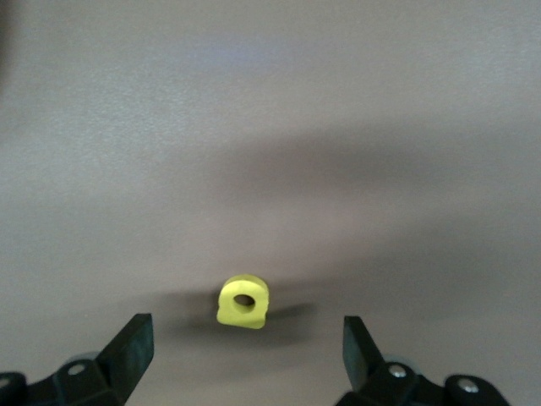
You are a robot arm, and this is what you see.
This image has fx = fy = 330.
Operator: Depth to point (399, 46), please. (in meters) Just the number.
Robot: 0.146
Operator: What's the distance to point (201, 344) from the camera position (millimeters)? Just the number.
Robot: 175
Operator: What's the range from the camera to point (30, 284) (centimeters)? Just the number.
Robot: 16.9
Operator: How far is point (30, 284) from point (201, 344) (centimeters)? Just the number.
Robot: 9.4
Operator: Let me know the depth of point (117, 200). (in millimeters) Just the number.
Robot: 160
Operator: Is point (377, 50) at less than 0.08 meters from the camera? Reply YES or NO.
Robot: NO
